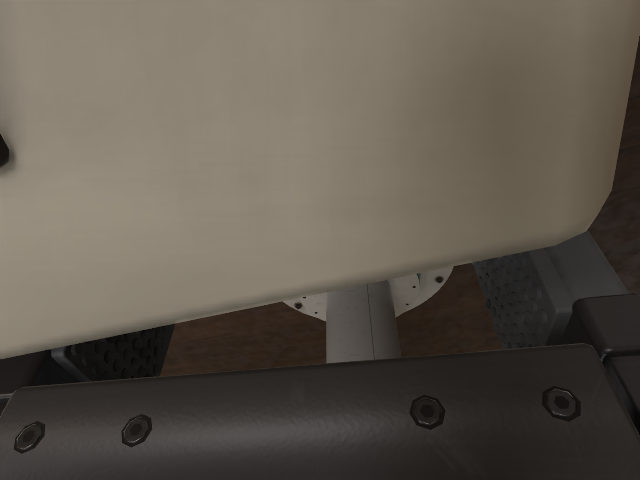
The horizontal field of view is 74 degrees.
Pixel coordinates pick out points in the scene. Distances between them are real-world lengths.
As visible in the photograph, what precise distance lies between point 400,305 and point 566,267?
3.593ft

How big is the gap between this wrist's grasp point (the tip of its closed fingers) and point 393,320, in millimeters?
897

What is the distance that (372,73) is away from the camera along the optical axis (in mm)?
36

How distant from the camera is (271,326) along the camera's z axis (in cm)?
146.3

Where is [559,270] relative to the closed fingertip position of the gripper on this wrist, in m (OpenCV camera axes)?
(0.047, 0.011, -0.051)

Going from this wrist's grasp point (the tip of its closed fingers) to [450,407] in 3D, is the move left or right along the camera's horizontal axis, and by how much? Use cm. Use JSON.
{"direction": "right", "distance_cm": 2.0}

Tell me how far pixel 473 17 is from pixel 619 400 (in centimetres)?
5.3

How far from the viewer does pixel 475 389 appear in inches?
2.39

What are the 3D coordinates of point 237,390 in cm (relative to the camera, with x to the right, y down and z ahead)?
(-1.3, 2.3, 6.6)

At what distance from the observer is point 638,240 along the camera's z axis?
1.170 m

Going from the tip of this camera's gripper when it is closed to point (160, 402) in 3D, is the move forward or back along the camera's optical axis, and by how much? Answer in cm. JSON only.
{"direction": "back", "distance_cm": 6.4}

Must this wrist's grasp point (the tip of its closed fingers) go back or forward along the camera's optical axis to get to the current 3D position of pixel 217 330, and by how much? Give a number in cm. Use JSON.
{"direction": "forward", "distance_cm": 135.0}

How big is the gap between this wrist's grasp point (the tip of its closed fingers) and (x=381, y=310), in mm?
874

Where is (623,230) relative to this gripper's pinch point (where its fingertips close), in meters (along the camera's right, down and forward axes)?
(0.817, -0.021, 1.013)

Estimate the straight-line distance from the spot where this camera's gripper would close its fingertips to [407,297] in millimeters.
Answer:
1032

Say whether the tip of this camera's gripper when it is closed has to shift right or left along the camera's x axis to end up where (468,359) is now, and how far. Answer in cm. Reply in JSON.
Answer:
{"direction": "right", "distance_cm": 2.4}

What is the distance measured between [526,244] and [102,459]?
0.214ft

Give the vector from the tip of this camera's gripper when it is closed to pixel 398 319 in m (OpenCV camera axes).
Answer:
(0.266, 0.272, 1.300)

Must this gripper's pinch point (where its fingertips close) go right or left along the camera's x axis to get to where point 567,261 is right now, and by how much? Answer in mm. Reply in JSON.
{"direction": "right", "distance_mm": 49}

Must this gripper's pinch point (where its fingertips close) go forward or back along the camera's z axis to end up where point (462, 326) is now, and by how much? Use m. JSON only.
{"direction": "forward", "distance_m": 1.326}
